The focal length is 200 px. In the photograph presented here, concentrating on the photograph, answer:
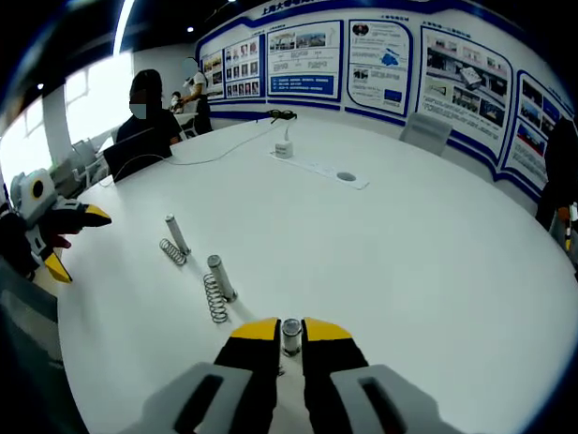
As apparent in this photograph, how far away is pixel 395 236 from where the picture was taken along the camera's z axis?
0.253m

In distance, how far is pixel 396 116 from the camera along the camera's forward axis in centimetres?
157.7

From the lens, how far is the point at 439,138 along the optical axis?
1.008 metres

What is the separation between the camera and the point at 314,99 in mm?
2122

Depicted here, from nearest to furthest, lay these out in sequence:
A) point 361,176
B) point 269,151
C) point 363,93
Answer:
point 361,176
point 269,151
point 363,93

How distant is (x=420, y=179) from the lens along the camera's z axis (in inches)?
16.53

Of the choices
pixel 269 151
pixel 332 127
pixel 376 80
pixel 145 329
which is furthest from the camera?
pixel 376 80

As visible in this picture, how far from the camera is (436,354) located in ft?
0.380

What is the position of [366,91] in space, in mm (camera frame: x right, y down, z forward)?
(796, -1317, 1638)

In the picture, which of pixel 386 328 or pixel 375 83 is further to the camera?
pixel 375 83

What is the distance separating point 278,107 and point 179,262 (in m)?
2.873

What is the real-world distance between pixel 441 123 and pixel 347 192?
53.07 inches

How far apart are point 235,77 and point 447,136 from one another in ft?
10.829

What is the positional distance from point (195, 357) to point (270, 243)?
160 mm

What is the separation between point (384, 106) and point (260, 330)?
7.090 feet

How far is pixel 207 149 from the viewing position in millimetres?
567

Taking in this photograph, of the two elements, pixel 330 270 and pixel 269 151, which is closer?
pixel 330 270

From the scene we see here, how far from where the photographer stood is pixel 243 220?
280 mm

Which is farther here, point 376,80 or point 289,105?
point 289,105

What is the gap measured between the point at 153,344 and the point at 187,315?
52 mm

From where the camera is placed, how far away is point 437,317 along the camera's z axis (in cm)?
14.9

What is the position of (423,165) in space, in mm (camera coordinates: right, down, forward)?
(434, -172, 515)

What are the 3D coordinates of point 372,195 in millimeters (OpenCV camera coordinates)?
(153, -41, 341)
